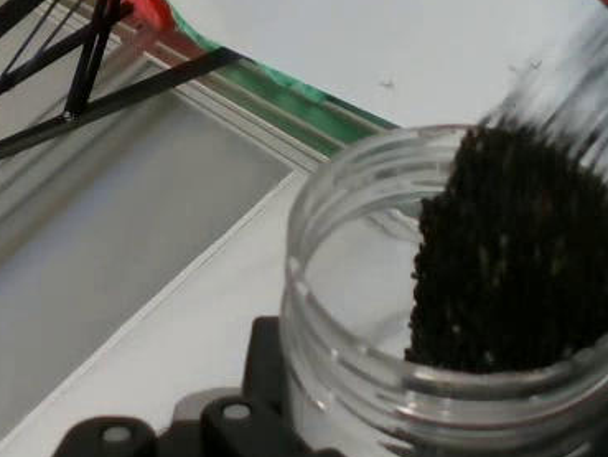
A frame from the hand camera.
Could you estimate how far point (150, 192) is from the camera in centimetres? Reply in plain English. That's 104.5 cm.
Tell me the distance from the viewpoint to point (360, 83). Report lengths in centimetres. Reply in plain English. Estimated at 60.4 cm.
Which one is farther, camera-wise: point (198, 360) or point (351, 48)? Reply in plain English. Farther: point (198, 360)
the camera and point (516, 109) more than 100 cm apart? nope
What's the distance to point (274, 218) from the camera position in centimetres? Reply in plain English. It's 92.5 cm away.
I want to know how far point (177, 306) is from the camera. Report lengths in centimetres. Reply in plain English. 90.7 cm.
